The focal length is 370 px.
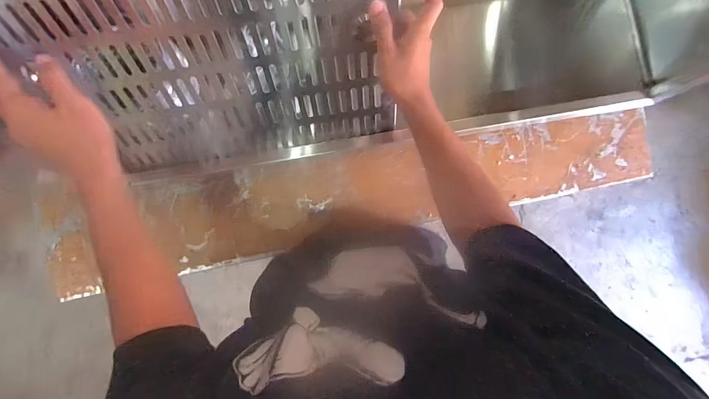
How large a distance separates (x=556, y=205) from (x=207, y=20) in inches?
55.04

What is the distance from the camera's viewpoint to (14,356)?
5.689 feet

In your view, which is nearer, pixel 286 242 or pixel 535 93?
pixel 286 242

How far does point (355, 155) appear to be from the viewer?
718 mm

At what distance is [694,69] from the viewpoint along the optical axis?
75.4 centimetres

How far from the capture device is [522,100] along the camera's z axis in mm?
1303

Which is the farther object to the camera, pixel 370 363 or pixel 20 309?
pixel 20 309

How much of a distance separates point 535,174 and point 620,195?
110.6 centimetres

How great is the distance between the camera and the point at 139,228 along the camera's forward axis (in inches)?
16.82

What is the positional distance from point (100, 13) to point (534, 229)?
1.473 m

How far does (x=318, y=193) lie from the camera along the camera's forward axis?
728 millimetres

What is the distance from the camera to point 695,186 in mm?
1503

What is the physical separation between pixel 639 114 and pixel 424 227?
483 mm

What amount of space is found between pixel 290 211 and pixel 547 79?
3.149 feet

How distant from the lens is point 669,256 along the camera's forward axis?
1567 mm

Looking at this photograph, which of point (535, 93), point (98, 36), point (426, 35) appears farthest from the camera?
point (535, 93)

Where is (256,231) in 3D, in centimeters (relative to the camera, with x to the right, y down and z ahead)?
(-19.0, 6.3, 71.7)

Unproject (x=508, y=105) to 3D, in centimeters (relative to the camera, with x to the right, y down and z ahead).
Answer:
(56.6, -34.8, 136.0)

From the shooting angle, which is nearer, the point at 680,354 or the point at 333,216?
the point at 333,216

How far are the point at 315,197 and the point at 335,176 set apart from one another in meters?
0.057

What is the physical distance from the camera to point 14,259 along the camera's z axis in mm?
1671

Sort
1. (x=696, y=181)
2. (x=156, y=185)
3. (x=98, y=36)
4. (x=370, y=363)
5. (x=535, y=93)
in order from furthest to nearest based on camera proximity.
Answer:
(x=696, y=181) → (x=535, y=93) → (x=156, y=185) → (x=98, y=36) → (x=370, y=363)

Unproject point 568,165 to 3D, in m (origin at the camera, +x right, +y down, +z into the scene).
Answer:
(0.435, -0.069, 0.750)
